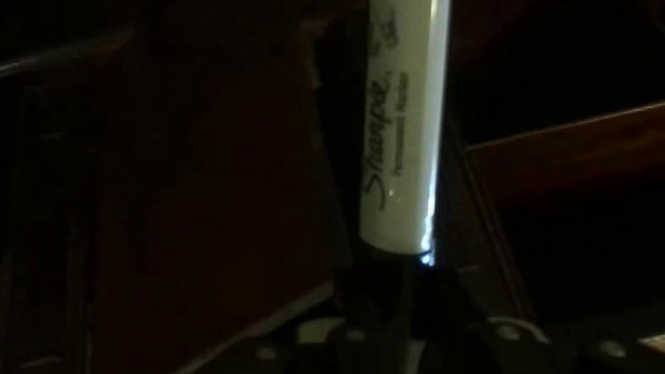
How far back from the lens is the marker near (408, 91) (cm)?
Approximately 14.5 cm
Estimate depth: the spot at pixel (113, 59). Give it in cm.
Approximately 38.4 cm
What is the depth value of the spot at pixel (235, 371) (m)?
Approximately 0.112 m
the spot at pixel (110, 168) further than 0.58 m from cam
No
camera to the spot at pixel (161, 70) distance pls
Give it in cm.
Approximately 34.6 cm
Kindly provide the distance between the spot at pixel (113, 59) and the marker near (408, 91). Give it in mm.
Approximately 290 mm
